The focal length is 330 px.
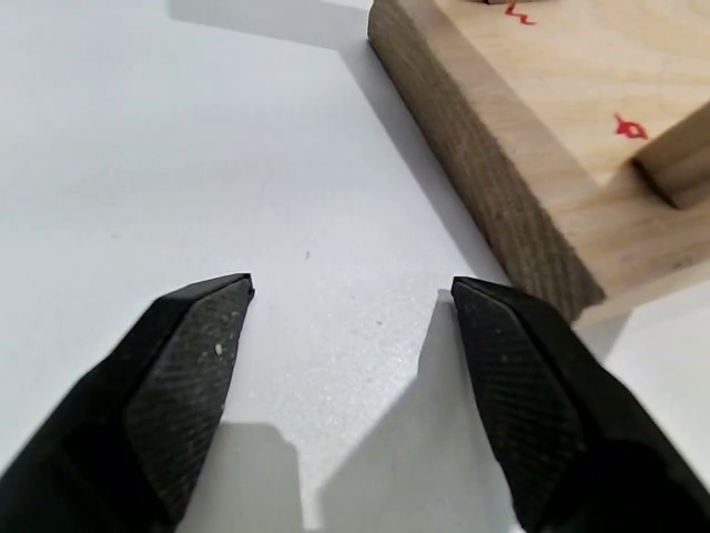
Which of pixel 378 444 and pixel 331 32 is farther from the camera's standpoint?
pixel 331 32

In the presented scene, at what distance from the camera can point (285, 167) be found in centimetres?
12.1

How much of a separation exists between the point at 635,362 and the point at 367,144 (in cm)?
11.4

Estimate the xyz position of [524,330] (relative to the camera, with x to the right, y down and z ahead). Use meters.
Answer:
(0.033, 0.010, 0.064)

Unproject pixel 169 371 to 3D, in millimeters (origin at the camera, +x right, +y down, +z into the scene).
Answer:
(-33, 17, 61)

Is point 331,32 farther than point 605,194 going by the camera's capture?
Yes

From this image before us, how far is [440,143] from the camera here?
12.9 cm

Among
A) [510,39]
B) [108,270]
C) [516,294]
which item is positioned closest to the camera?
[516,294]

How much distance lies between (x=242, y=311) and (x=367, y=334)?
3.5 centimetres

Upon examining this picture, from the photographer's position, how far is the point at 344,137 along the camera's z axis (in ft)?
0.431

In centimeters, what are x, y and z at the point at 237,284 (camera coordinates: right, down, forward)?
(-2.9, 0.2, 8.4)

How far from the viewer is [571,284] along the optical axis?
0.086 m

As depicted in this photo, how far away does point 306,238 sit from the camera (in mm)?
108

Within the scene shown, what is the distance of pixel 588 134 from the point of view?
105 mm

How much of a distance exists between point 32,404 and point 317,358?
7.0cm

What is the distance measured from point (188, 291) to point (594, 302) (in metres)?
0.095

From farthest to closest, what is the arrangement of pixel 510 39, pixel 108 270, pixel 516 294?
pixel 510 39 → pixel 108 270 → pixel 516 294

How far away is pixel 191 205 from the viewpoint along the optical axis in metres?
0.111

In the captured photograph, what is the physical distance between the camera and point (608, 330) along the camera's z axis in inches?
4.06

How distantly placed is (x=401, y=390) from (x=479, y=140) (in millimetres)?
82

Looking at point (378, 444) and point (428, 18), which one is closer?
point (378, 444)

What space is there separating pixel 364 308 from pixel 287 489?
0.161 ft

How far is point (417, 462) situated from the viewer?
0.268 ft
